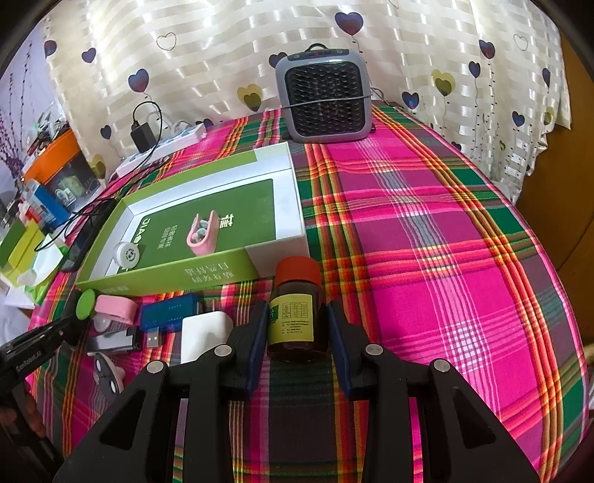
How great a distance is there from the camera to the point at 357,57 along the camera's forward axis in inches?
7.65

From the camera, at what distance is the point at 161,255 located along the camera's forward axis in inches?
7.82

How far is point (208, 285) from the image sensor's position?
162 mm

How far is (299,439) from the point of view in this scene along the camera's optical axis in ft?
0.296

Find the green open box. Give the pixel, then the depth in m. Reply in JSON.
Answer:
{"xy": [178, 277], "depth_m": 0.152}

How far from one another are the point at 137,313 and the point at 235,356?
0.143 metres

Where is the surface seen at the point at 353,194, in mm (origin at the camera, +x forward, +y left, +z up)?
(204, -55, 51)

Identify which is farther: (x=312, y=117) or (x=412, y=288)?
(x=312, y=117)

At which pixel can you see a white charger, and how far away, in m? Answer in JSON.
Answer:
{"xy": [204, 333], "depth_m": 0.122}

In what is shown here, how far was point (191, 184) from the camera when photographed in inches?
9.83

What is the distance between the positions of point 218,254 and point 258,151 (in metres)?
0.145

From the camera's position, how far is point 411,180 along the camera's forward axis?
0.208 m

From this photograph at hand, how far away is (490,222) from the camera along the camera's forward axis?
0.504ft

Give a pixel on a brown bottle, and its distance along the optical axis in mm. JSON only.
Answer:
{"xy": [297, 316], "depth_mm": 103}

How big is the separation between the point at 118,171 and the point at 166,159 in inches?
7.62

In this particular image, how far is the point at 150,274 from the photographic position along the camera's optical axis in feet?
0.479

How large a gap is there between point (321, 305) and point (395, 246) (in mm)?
82

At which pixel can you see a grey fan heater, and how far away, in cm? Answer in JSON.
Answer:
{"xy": [325, 102], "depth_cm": 24.0}

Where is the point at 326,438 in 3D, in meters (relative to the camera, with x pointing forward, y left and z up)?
(0.088, -0.016, -0.099)

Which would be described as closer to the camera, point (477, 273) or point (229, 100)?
point (477, 273)

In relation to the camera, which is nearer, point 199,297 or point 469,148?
point 199,297
